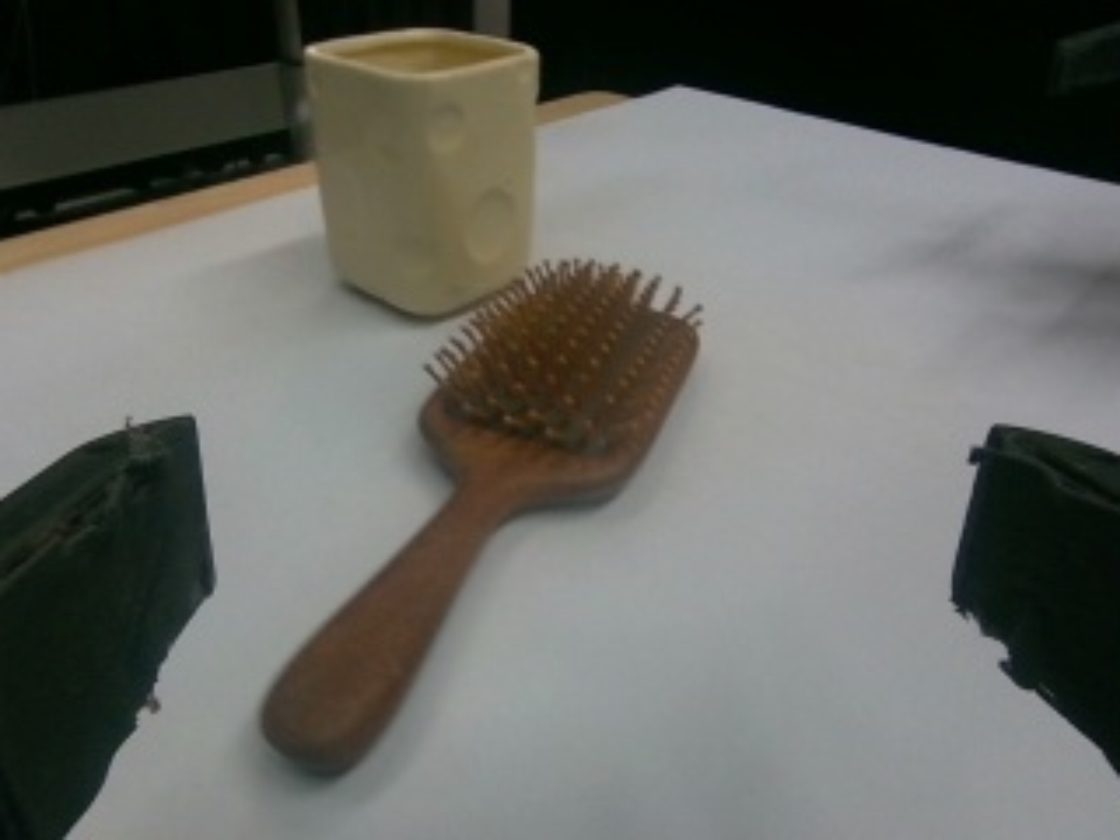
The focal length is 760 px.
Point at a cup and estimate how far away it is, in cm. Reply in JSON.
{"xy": [425, 166], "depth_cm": 30.9}
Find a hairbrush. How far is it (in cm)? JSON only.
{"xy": [505, 456], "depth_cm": 25.0}
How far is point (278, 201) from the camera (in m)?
0.474
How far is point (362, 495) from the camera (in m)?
0.261
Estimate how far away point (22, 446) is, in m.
0.276
